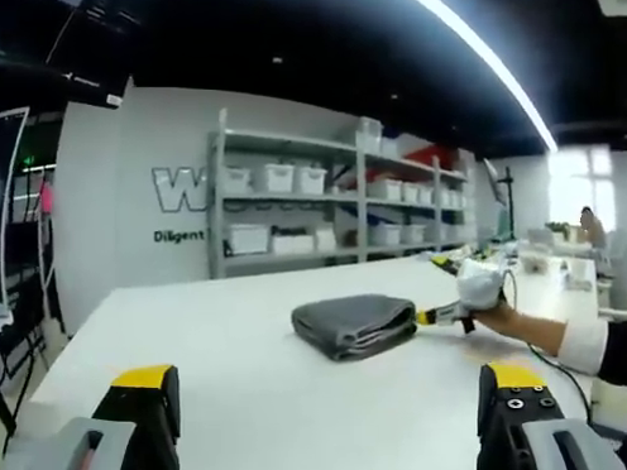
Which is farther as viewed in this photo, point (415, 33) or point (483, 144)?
point (483, 144)

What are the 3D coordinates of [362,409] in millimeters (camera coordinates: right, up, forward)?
(55, -203, 260)

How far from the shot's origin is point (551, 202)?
388.6cm

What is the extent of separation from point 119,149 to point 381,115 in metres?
3.549

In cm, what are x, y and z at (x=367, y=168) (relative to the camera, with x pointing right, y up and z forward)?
(74.3, 93.4, 362.4)

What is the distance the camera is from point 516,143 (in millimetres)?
4360

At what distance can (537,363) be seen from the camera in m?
0.273

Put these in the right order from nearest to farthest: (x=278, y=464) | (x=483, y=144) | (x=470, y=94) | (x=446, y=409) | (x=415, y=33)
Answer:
(x=278, y=464), (x=446, y=409), (x=415, y=33), (x=470, y=94), (x=483, y=144)

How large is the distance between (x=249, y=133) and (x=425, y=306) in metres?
2.095

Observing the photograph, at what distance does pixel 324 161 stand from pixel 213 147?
4.528ft

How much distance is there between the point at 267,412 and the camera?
0.851ft

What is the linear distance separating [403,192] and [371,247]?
34.73 inches

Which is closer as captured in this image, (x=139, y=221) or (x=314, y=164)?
(x=139, y=221)

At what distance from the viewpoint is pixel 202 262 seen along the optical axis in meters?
2.535

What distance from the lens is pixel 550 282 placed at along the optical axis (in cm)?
73.9

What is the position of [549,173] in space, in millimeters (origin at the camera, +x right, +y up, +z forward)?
(4963, 1414, 3924)

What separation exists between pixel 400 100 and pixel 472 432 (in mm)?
3958

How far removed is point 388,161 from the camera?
10.704ft

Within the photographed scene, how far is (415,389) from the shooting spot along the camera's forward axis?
289 mm

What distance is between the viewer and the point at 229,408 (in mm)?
261

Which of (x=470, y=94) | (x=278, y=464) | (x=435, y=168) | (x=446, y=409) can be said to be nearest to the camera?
(x=278, y=464)

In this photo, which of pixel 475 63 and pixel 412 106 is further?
pixel 412 106

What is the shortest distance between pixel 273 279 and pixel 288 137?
1.738 m
